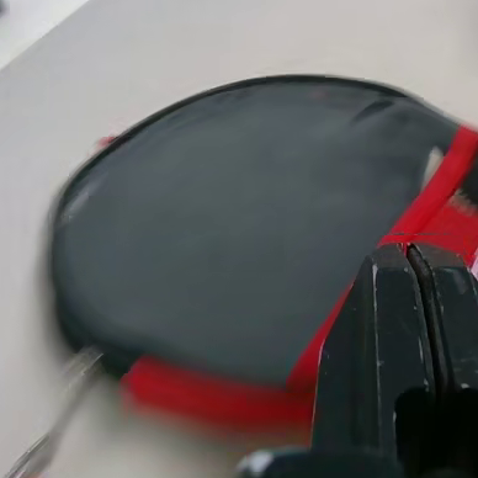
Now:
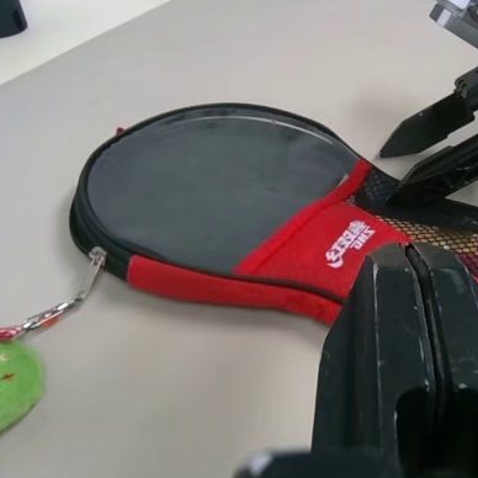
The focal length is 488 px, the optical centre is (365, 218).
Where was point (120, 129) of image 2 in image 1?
[108, 141]
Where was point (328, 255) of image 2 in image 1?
hidden
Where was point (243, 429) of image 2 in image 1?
out of view
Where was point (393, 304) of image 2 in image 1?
on the gripper
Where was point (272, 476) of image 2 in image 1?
on the gripper
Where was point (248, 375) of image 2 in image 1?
out of view
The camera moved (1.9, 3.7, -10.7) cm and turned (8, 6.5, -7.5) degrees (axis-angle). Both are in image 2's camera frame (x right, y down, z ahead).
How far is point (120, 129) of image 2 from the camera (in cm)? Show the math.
Match in image 1: (108, 141)
Lens distortion: small
Corrected for the turn = (108, 141) rotated by (-8, -6.5, 7.5) degrees = (47, 169)
Disparity in x = 47 - 120 = -73 px
Pixels from centre = 47 - 365 = -318 px
Depth = (focal length * move right - pixels from centre * move ahead) / disparity = (488 * 1.9 - (-318) * (-10.7)) / (-73) = (927.2 - 3402.6) / (-73) = -2475.4 / (-73) = 33.9 cm
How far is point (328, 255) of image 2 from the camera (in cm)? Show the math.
Match in image 1: hidden, so can't triangulate
Depth ≈ 25.9 cm
